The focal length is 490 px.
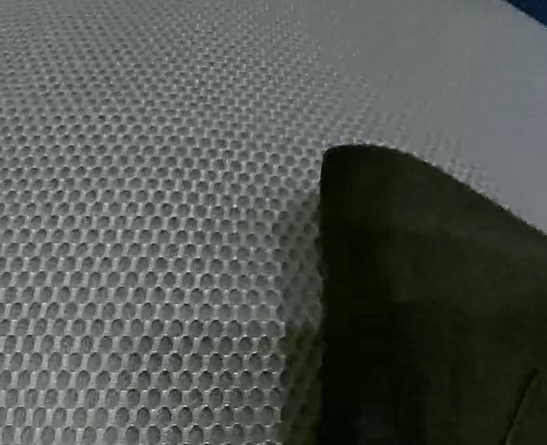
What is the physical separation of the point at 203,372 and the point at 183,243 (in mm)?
44

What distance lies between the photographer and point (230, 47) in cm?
23.1

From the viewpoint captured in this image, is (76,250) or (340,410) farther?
(76,250)

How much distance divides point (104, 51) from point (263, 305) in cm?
14.1

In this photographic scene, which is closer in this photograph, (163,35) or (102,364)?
(102,364)

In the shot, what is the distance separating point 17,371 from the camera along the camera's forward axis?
0.405 feet

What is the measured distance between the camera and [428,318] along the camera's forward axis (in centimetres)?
13.1

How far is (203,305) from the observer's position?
0.495 feet

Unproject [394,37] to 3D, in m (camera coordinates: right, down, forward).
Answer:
(0.072, -0.117, 0.283)

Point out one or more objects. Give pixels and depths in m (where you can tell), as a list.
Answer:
- grey honeycomb-textured mattress [30,247]: 0.147 m
- black denim pants [493,365]

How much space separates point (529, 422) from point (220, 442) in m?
0.095

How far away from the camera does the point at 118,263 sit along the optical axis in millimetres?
151

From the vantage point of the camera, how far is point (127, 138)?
0.182 m

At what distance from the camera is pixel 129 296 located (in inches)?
5.71

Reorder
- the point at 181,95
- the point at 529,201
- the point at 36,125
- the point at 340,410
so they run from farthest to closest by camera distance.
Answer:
1. the point at 529,201
2. the point at 181,95
3. the point at 36,125
4. the point at 340,410

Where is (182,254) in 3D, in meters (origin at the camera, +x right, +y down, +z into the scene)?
(-0.029, 0.010, 0.158)

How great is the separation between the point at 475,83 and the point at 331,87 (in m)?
0.112

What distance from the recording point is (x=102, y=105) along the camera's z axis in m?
0.188
